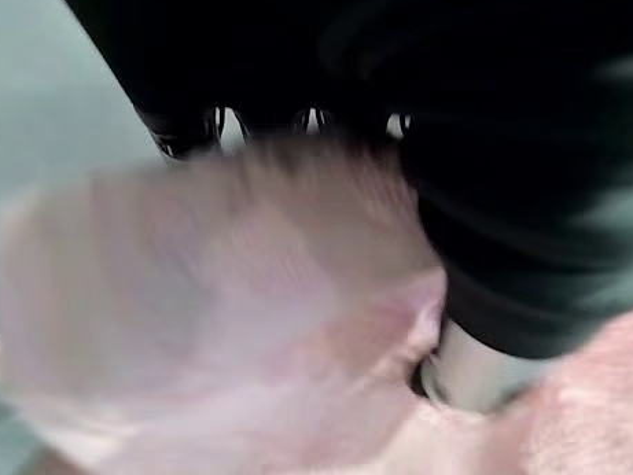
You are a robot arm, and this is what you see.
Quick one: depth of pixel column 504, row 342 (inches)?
Estimated at 3.5 in.

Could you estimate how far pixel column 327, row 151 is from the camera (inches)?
The depth is 4.5 in.

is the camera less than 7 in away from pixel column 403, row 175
Yes

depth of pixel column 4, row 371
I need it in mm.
Looks like 175 mm.

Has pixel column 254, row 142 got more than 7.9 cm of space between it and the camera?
Yes

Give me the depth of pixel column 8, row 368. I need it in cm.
It's about 17.2 cm away.

